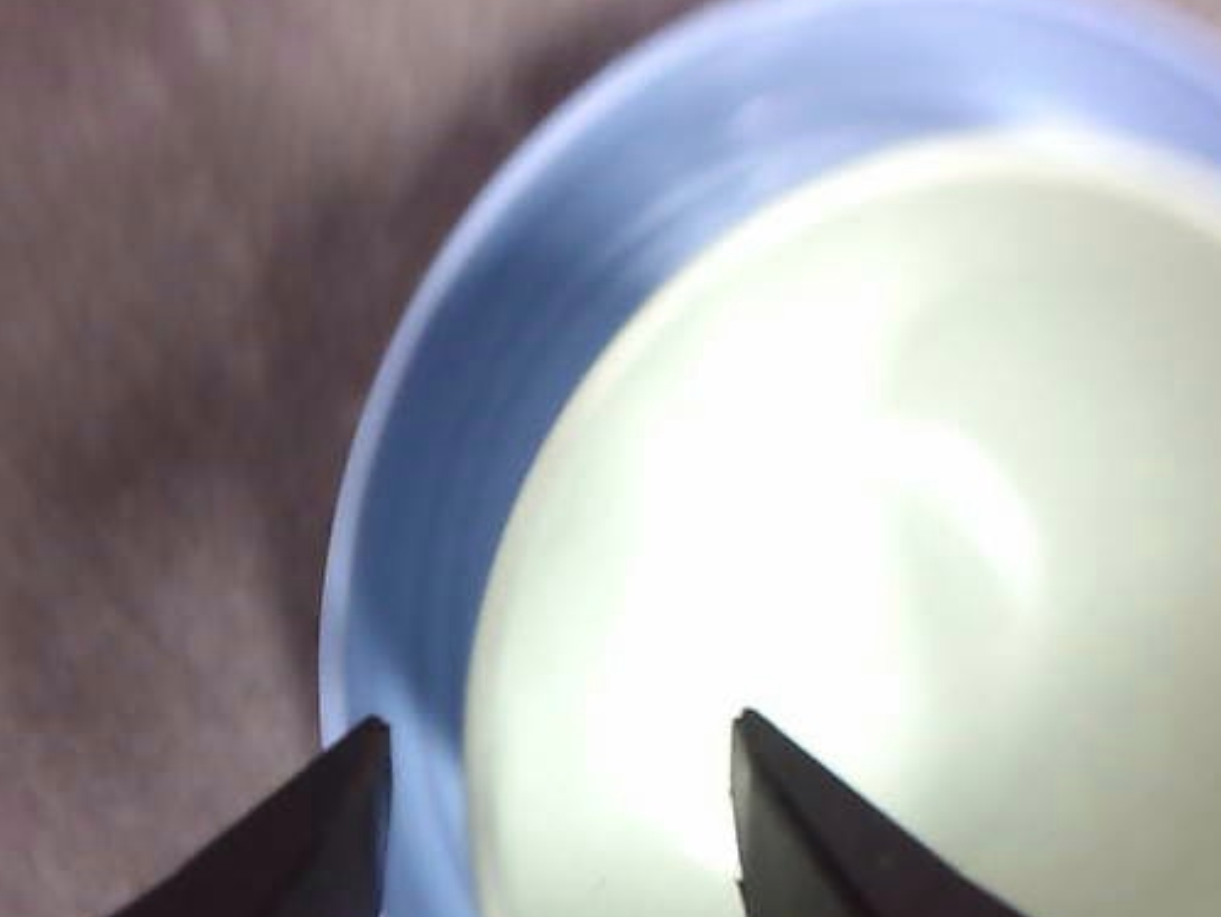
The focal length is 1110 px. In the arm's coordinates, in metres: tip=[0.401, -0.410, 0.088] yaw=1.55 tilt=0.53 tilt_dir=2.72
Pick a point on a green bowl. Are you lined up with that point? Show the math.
Green bowl: at (915, 604)
Where the gripper would land: (523, 723)
Gap right in the image ~ 0.073 m
Gap up in the image ~ 0.017 m
Image right, in the arm's axes = (cos(yaw), sin(yaw)) = (cos(1.55), sin(1.55)) = (0.021, 1.000)
Image up, in the arm's axes = (-sin(yaw), cos(yaw)) = (-1.000, 0.021)
Move = gap right * image right + gap up * image up = 0.073 * (0.021, 1.000) + 0.017 * (-1.000, 0.021) = (-0.015, 0.073) m
Target = tip + move = (0.401, -0.410) + (-0.015, 0.073) = (0.386, -0.337) m
Distance to move = sqrt((-0.015)**2 + 0.073**2) = 0.075 m
Lined up (within 0.02 m)? 0.075 >= 0.02, so no
